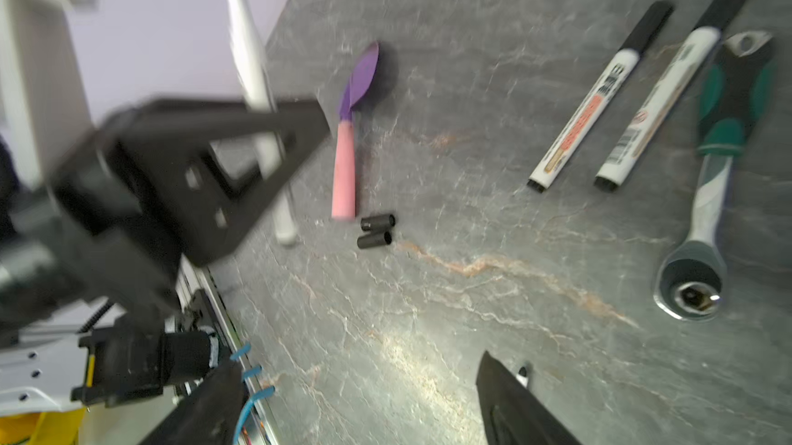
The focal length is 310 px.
(1) I want to know the distance between the gripper fingertips and the pink handle near (343,182). [inches]
Solution: About 10 inches
(2) Is the gripper pointing at the purple trowel near (364,71) tightly enough, meaning within 1 inch? True or false?
Solution: False
(3) Q: lateral offset of the green-handled ratchet wrench near (689,282) from the end effector's fingertips. [inches]
Solution: Right 7 inches
